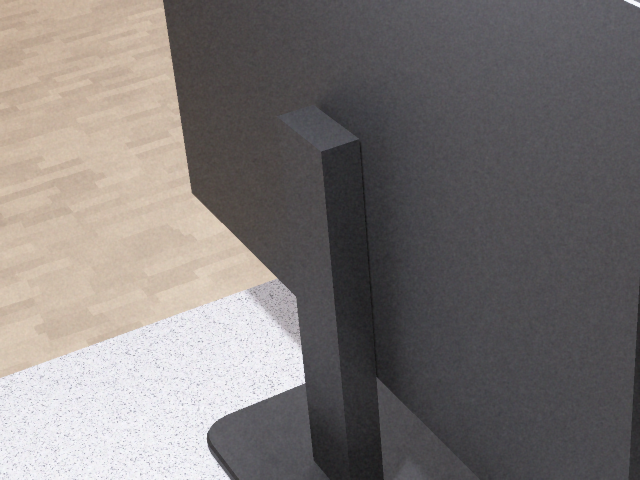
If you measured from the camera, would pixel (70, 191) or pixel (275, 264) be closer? Pixel (275, 264).
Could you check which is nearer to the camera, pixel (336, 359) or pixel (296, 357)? Pixel (336, 359).
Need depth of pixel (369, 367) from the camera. 85.6 centimeters.
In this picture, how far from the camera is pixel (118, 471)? 96.9 centimeters.
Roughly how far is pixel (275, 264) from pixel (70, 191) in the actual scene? 221.7 centimeters.
